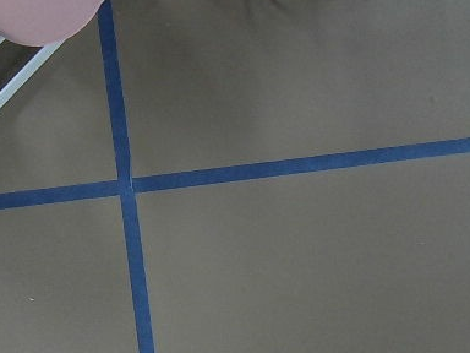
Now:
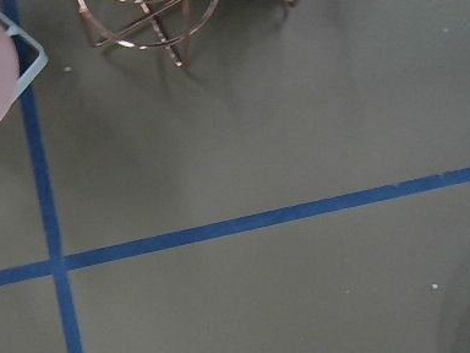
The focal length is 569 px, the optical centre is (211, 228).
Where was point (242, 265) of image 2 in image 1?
[313, 205]
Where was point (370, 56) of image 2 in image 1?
[466, 1]
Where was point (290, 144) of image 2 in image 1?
[374, 84]
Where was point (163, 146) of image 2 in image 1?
[242, 74]
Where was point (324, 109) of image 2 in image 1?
[413, 51]
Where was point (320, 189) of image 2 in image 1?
[401, 134]
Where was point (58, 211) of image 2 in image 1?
[129, 131]
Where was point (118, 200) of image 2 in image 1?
[191, 126]
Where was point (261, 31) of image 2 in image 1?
out of view
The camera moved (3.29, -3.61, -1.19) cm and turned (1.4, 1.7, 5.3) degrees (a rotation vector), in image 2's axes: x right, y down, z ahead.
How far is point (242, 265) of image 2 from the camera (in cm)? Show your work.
In image 1: (313, 205)
Lens distortion: small
With the camera's turn undone = (313, 205) rotated by (-1.4, -1.7, -5.3) degrees = (294, 210)
Disparity in y = 210 - 265 = -55 px
Pixels from centre = 210 - 228 = -18 px
Depth = (focal length * move down - pixels from centre * move ahead) / disparity = (569 * (-3.61) - (-18) * (-1.19)) / (-55) = (-2054.09 - 21.42) / (-55) = -2075.51 / (-55) = 37.7 cm
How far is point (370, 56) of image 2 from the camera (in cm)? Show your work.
In image 1: (466, 1)
Lens distortion: small
With the camera's turn undone = (466, 1) rotated by (-1.4, -1.7, -5.3) degrees = (423, -2)
Disparity in y = -2 - 56 = -58 px
Pixels from centre = -2 - 228 = -230 px
Depth = (focal length * move down - pixels from centre * move ahead) / disparity = (569 * (-3.61) - (-230) * (-1.19)) / (-58) = (-2054.09 - 273.7) / (-58) = -2327.79 / (-58) = 40.1 cm
